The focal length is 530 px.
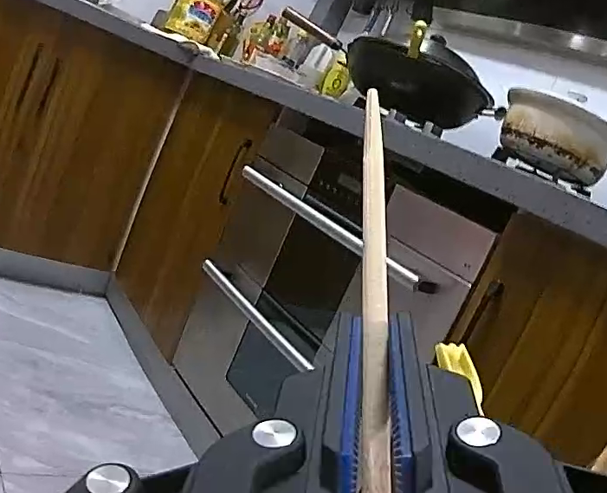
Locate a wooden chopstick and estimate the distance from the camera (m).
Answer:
(375, 293), 0.137 m

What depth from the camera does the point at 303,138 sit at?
99.7cm

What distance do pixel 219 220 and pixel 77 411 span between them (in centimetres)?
53.0

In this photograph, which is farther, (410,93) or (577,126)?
(410,93)

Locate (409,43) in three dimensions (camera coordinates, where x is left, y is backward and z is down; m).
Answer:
(-0.212, -1.028, -0.417)

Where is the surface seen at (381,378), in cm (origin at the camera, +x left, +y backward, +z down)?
(-1.6, -11.3, 2.9)

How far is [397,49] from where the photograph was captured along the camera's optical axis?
3.429ft

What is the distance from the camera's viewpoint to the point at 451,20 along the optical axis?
1441mm

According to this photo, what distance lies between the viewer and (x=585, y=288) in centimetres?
55.9

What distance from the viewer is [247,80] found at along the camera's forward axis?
1154 millimetres

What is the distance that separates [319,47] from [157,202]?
0.785 m

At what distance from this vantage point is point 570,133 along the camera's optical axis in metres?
0.814

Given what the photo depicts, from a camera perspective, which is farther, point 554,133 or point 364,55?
point 364,55

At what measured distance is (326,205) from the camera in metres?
0.913

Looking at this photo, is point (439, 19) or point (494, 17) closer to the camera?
point (494, 17)

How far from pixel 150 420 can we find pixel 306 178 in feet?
2.172

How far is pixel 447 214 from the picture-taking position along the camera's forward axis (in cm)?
72.5

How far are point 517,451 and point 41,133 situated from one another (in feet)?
4.658
